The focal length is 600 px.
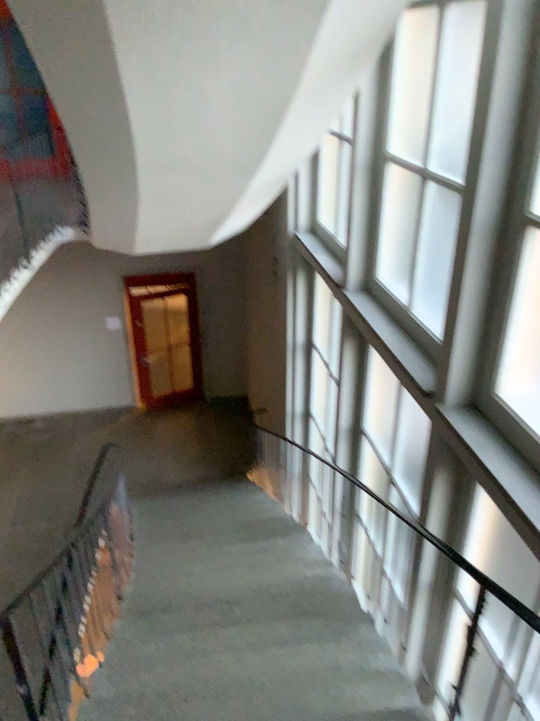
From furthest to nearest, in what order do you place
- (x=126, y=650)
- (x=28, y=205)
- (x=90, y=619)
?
(x=28, y=205) > (x=126, y=650) > (x=90, y=619)

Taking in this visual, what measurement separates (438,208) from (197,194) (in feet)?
5.40

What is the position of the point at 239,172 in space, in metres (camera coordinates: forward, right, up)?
(3.70, -0.18, 1.12)

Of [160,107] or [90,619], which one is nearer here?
[160,107]

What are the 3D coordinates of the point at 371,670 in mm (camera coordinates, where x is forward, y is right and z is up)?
(3129, 537, -1663)

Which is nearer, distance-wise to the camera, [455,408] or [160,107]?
[160,107]

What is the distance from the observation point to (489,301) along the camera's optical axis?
2684mm

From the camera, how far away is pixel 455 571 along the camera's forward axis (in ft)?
9.00

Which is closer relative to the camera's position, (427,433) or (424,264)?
(427,433)

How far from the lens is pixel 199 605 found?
4184 mm

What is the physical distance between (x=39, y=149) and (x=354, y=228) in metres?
2.34

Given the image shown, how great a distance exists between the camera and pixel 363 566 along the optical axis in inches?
171

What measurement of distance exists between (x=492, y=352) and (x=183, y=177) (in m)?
2.13

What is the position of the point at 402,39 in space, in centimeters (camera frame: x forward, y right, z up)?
(328, 73, 172)

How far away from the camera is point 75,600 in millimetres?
2770

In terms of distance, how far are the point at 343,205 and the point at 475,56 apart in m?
1.66

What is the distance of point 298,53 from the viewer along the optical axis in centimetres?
236

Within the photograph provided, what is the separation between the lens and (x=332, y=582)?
447 cm

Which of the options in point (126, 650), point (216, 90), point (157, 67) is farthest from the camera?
point (126, 650)

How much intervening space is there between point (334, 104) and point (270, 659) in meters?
2.99

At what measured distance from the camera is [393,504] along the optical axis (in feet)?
14.8

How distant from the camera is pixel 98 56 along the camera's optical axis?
2338 mm

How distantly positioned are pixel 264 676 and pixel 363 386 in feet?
7.74
